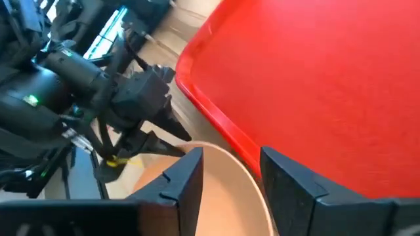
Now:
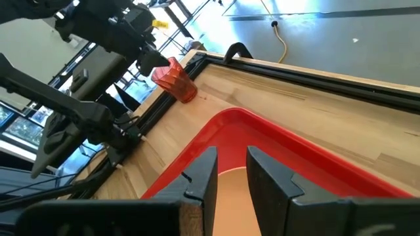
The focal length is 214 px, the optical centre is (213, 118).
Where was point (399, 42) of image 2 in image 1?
out of view
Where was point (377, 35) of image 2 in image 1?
out of view
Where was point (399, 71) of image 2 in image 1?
out of view
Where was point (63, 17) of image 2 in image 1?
out of view
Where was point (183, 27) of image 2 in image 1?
out of view
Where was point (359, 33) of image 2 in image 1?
out of view
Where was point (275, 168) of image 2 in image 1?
on the gripper
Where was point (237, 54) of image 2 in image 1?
out of view
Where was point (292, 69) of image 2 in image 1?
out of view
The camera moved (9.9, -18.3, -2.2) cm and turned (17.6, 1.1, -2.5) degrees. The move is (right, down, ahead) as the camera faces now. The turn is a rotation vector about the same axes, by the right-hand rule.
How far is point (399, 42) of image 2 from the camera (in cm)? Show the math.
In image 1: out of view, so can't triangulate
Estimated depth ~ 133.6 cm
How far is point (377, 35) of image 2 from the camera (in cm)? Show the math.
In image 1: out of view, so can't triangulate
Estimated depth ~ 146.5 cm
